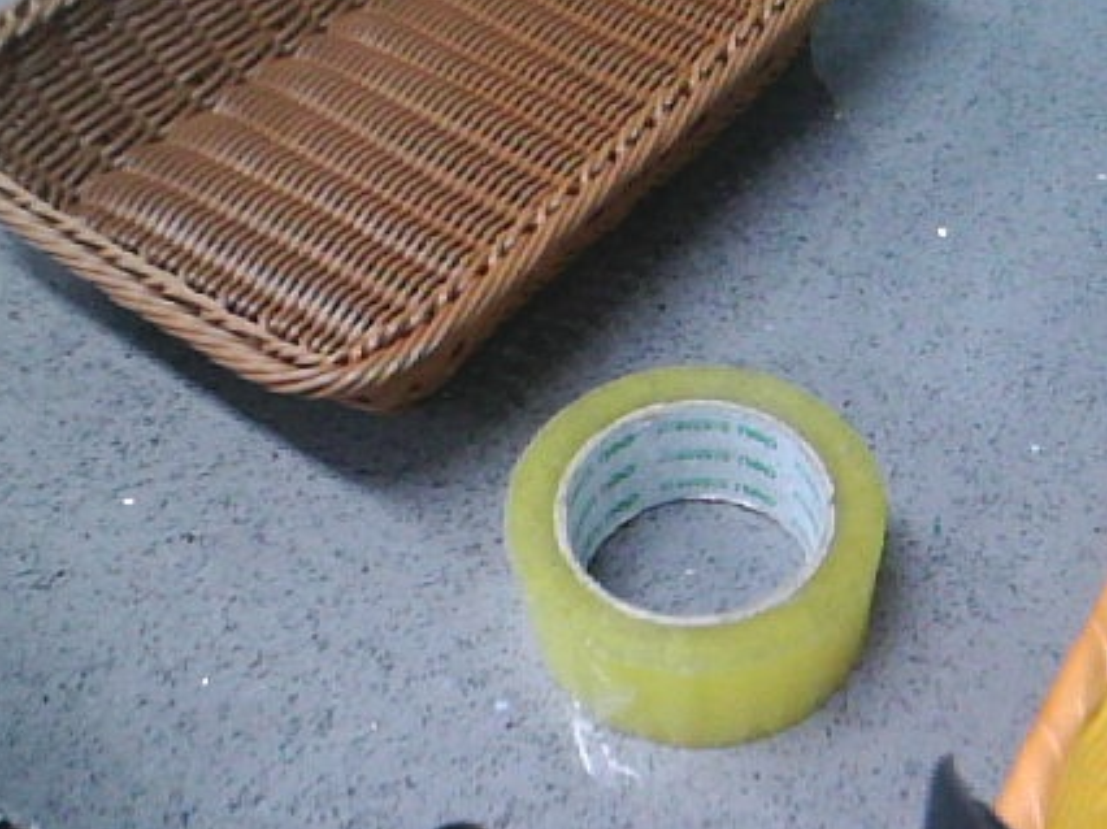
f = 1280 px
gripper aperture needed for the tape, in metres?
0.105

